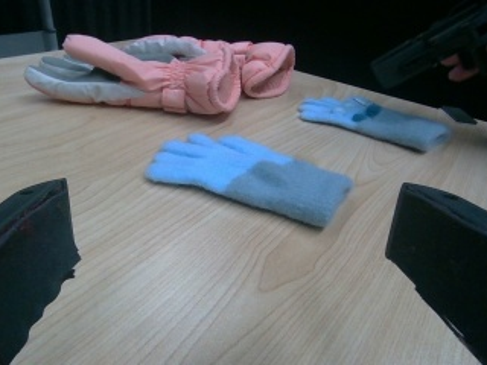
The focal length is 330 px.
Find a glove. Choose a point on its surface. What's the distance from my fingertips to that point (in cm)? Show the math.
Where the fingertips would meet: pixel (227, 204), depth ≈ 11.4 cm
Glove: pixel (229, 166), depth ≈ 23.1 cm
Forward = object depth - fingertip depth = 23.1 - 11.4 = 11.7 cm
Right of the fingertips ≈ 1.1 cm
Down from the fingertips ≈ -1.9 cm
Total distance = √(forward² + right² + down²) = √(11.7² + 1.1² + (-1.9)²) = 11.9 cm
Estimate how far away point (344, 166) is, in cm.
26.3
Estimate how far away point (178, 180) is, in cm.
22.3
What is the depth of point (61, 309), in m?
0.144
